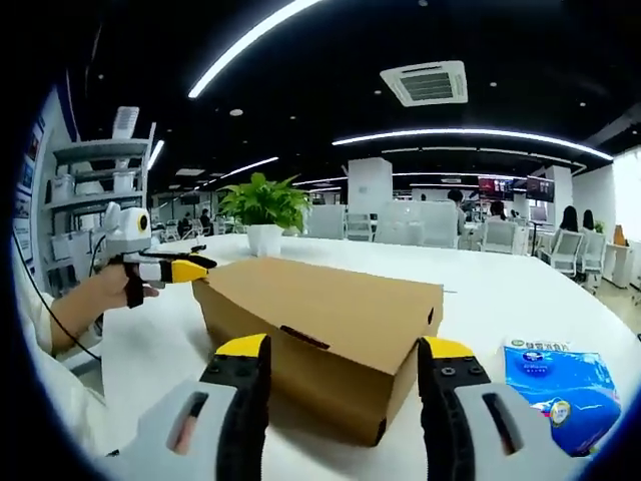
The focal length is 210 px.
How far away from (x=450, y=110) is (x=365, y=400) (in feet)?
11.733

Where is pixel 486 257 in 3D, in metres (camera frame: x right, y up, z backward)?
(0.630, -0.055, -0.731)

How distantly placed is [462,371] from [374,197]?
583.0 centimetres

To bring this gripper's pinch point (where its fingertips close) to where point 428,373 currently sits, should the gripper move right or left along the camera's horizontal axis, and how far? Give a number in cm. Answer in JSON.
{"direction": "right", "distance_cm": 2.7}

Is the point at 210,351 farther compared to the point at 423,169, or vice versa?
the point at 423,169

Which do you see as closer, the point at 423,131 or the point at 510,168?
the point at 423,131

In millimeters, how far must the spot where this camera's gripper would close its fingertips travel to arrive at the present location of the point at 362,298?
54

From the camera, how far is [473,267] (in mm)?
592

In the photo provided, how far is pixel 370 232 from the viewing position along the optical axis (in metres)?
3.408

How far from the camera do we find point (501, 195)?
2409mm

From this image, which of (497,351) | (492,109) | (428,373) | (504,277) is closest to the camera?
(428,373)

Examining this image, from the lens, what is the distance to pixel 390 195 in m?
5.642

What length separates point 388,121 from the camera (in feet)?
10.238

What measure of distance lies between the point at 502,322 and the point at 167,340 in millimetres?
524

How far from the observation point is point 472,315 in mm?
297

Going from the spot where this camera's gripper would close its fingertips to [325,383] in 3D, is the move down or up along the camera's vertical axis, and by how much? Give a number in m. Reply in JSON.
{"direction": "down", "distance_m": 0.032}

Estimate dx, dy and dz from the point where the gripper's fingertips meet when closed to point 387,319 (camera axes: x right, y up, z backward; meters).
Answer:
(0.024, 0.003, -0.012)

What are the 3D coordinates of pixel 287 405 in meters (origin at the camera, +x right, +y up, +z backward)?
(-0.045, -0.146, -0.146)

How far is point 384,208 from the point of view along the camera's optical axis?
1194 mm

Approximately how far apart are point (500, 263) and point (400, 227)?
60.5cm

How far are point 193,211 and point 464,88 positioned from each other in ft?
21.621

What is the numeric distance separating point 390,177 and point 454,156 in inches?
75.58

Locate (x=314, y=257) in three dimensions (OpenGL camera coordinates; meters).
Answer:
(-0.085, -0.050, -0.809)

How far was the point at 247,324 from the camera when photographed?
15.8 cm

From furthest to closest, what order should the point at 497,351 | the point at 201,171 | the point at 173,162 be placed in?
1. the point at 201,171
2. the point at 173,162
3. the point at 497,351

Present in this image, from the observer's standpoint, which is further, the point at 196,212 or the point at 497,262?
the point at 196,212

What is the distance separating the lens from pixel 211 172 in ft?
16.039
